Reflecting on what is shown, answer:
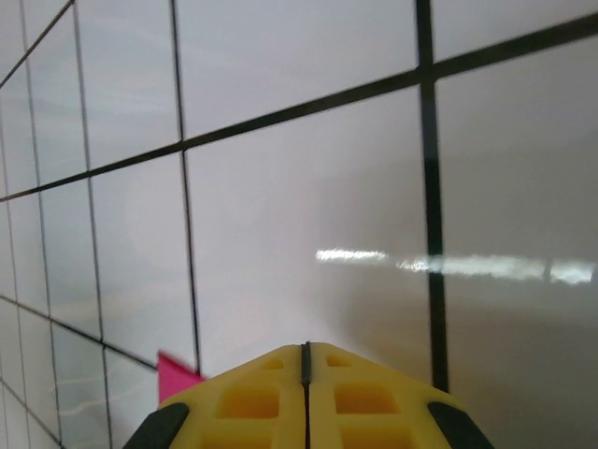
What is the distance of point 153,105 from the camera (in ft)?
0.525

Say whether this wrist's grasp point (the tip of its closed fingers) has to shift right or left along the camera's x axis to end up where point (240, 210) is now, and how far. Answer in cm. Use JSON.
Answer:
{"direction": "left", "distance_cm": 2.2}

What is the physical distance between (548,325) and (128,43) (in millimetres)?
193

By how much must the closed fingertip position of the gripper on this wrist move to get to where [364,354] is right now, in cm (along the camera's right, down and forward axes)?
(1.6, -0.1, 0.6)

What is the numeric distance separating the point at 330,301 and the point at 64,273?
0.743 feet

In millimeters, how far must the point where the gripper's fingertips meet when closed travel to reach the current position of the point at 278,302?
29

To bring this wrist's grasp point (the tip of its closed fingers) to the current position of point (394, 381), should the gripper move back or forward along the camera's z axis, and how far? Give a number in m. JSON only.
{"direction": "back", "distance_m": 0.023}

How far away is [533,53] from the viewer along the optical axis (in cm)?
7.0

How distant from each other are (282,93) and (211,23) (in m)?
0.046

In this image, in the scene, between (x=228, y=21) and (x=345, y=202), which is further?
(x=228, y=21)

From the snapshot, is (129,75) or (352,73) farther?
(129,75)

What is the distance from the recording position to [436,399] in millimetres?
64

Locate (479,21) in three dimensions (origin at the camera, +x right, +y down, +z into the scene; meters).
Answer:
(0.037, -0.043, 0.075)

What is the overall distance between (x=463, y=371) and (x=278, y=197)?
2.71 inches

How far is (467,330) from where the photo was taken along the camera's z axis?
0.081 m

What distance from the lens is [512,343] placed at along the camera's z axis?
76 millimetres

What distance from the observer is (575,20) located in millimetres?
66

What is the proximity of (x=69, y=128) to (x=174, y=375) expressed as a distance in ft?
0.546

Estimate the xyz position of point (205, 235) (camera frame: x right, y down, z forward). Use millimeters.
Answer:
(-36, 3, 142)

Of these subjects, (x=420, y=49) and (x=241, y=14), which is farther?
(x=241, y=14)

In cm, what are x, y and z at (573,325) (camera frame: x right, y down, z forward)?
(5.2, 1.8, 6.9)

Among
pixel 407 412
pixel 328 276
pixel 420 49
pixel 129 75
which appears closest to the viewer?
pixel 407 412

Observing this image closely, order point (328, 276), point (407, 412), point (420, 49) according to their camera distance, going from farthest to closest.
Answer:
point (328, 276), point (420, 49), point (407, 412)

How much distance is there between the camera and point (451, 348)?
84 mm

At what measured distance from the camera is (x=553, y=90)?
2.69 inches

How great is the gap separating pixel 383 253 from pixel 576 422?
0.050 m

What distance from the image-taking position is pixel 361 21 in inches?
3.65
